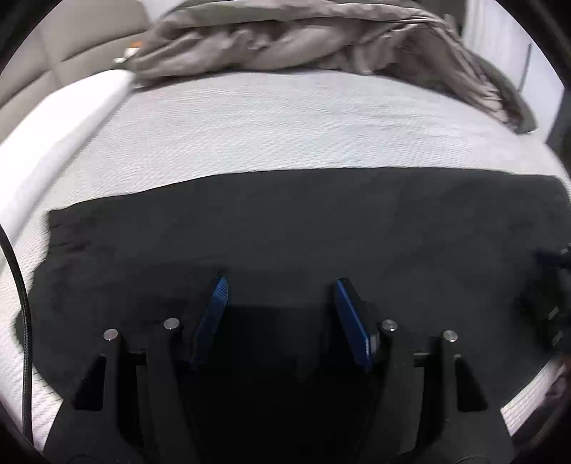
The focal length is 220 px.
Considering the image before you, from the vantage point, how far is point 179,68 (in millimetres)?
421

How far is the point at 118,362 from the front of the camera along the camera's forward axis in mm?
50

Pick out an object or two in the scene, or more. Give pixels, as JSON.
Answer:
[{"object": "white bed", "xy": [271, 118]}]

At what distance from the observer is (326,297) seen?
14.3 centimetres

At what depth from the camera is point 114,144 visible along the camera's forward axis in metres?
0.313

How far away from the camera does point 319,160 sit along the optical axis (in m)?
0.254

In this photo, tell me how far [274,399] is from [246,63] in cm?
64.4

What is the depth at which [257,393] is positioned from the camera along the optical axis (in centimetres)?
10.6

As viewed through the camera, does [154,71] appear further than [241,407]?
Yes

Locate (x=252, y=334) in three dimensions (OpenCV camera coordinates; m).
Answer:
(-0.017, 0.069, 0.129)

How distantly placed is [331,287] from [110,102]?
2.103 ft

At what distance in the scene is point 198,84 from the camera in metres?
0.443

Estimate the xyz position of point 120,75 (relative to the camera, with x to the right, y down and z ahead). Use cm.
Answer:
(-47.2, -45.2, 39.8)

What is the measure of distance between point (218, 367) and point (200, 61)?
2.040ft

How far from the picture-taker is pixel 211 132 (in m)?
0.300

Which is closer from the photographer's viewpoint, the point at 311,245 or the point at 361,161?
the point at 311,245

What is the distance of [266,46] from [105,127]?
446 mm

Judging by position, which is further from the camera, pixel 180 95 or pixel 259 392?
pixel 180 95
